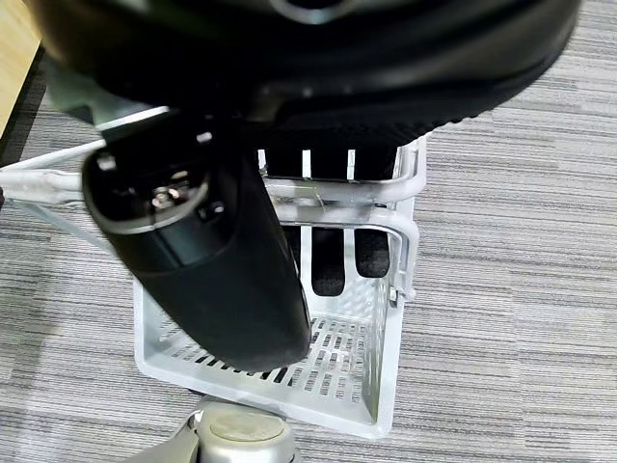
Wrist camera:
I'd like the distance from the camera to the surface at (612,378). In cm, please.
~56.0cm
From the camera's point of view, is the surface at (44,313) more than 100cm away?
nope
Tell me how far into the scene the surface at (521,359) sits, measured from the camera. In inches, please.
~22.5in
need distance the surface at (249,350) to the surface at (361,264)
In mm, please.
~69mm
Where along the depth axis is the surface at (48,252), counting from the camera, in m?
~0.630m
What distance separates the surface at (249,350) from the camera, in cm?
~8.1cm
